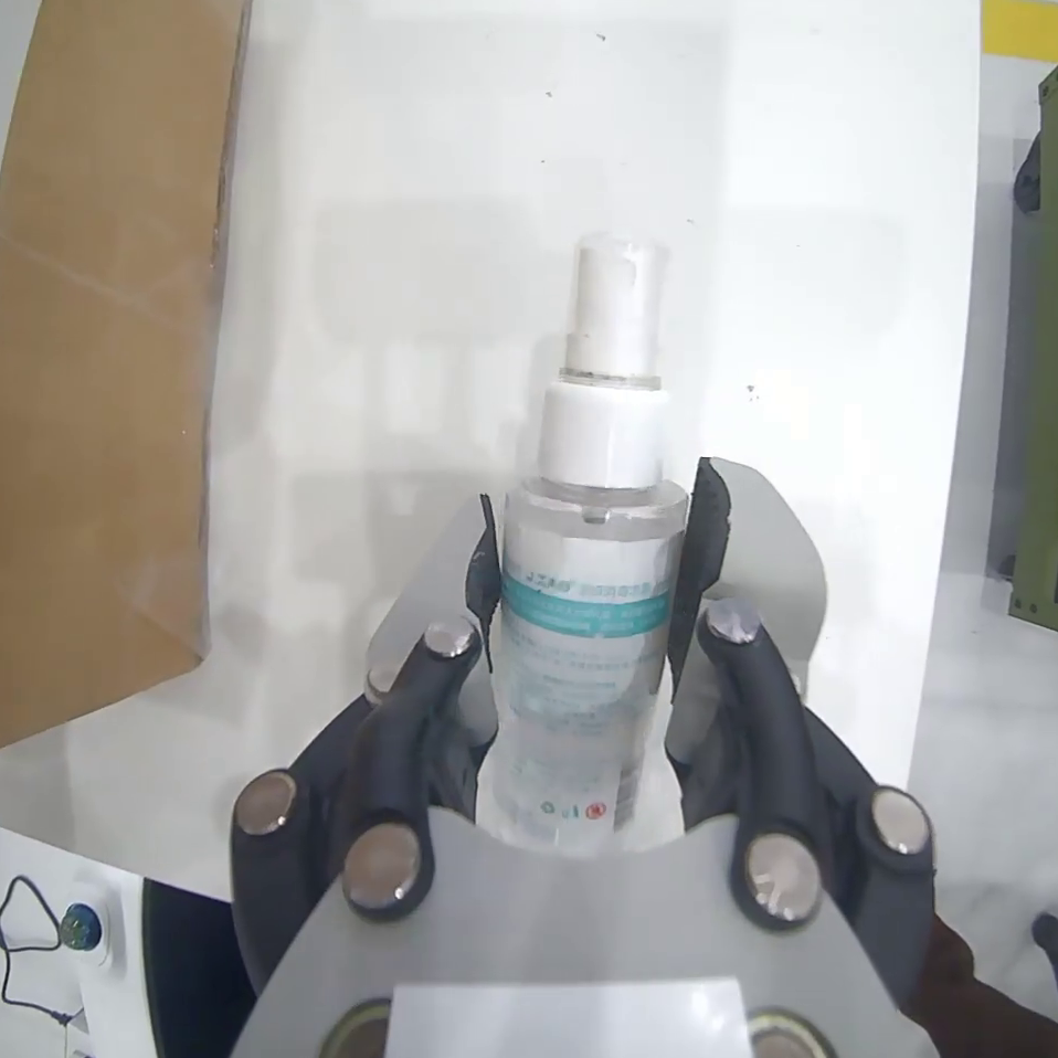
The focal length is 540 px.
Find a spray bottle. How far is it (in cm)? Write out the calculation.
Position in the image: (592, 546)
Opposite edges: (504, 532), (678, 558)
Size in the image = sqrt((678 - 504)^2 + (558 - 532)^2) = 176 px
Physical size ≈ 3.6 cm
Distance from the camera = focal length * physical size / size in the image = 540 * 3.6 / 176 = 11.0 cm
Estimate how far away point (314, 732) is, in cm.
16.9
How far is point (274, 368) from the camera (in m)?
0.167
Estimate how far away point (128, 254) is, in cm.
13.3
